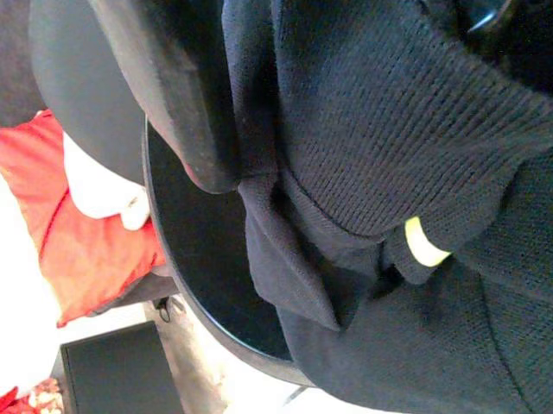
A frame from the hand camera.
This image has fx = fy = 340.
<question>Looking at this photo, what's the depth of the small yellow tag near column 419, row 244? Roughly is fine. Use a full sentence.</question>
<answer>Relative to the camera, the small yellow tag near column 419, row 244 sits at a depth of 81 mm.</answer>
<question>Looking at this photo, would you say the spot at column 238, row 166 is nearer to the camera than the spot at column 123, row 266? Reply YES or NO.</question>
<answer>YES.</answer>
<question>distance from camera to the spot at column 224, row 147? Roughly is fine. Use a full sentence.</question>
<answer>The distance between the lens and the spot at column 224, row 147 is 74 mm.</answer>
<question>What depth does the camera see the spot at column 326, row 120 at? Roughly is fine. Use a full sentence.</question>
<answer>The range from the camera to the spot at column 326, row 120 is 71 mm.</answer>
